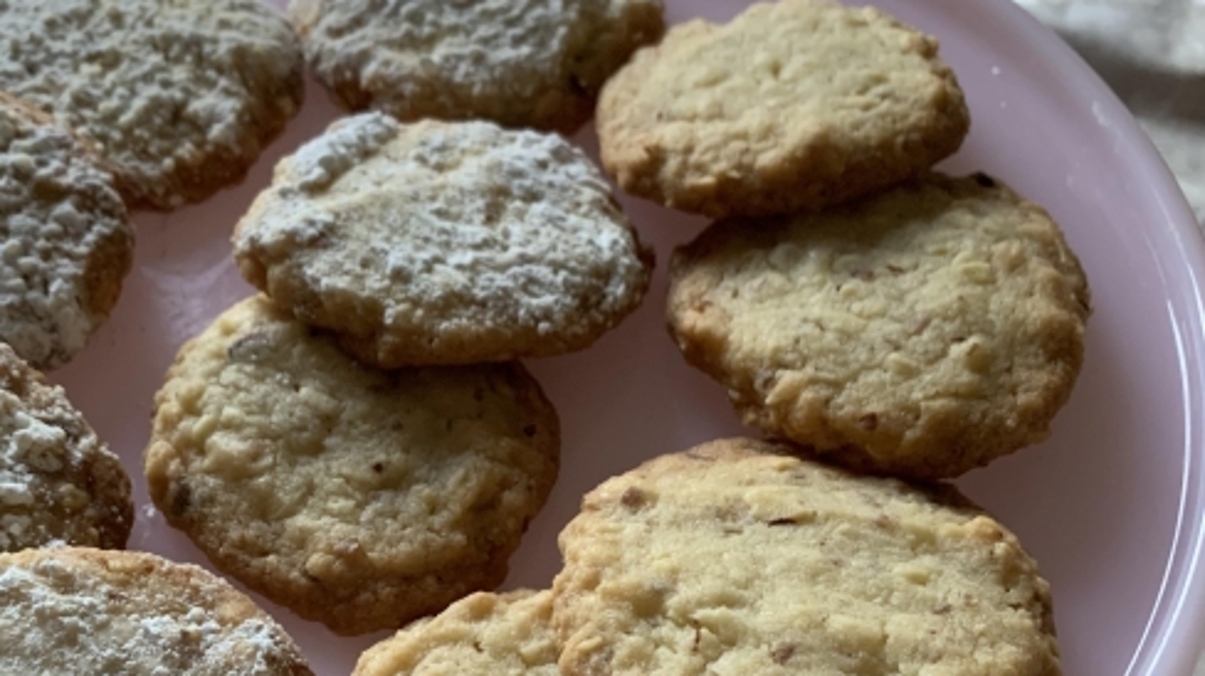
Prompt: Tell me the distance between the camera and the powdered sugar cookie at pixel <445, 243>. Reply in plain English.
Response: Close to 0.384 meters.

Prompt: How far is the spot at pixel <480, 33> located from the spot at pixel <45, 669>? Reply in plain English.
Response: 0.139 meters or so.

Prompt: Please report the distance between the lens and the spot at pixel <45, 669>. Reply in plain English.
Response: Roughly 0.343 meters from the viewpoint.

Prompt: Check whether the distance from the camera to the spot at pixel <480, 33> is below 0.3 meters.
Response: No

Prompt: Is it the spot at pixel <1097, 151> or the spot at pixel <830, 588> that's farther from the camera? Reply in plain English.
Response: That would be the spot at pixel <1097, 151>.

